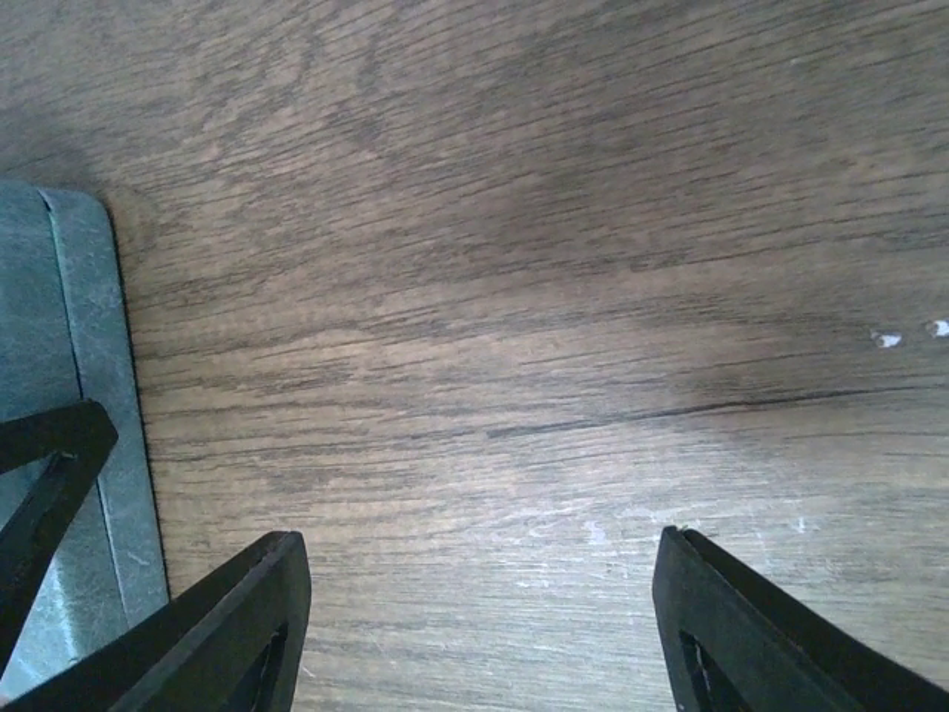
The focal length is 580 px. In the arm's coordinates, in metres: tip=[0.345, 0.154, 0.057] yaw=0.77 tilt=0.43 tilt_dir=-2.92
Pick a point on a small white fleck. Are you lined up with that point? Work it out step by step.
Small white fleck: pixel (937, 327)
Going straight down, the gripper lands at: (549, 465)
Offset right in the image: about 0.069 m
Offset up in the image: about 0.037 m
Image right, in the arm's axes = (cos(yaw), sin(yaw)) = (cos(0.77), sin(0.77)) = (0.718, 0.696)
Image up, in the arm's axes = (-sin(yaw), cos(yaw)) = (-0.696, 0.718)
Move = offset right * image right + offset up * image up = 0.069 * (0.718, 0.696) + 0.037 * (-0.696, 0.718) = (0.024, 0.075) m
Target = tip + move = (0.345, 0.154) + (0.024, 0.075) = (0.369, 0.229) m
Length of the move = sqrt(0.024^2 + 0.075^2) = 0.079 m
Lined up (within 0.02 m)? 0.079 >= 0.02, so no
